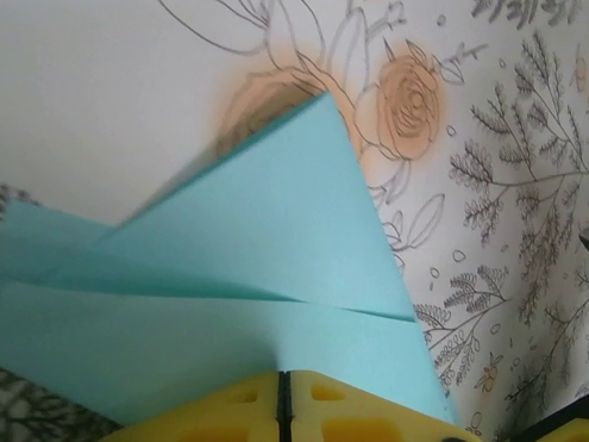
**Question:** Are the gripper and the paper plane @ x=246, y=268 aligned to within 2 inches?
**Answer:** Yes.

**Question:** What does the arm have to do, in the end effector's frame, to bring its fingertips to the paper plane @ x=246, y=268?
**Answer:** 0.3 inches left, 1.0 inches up, 0.2 inches forward.

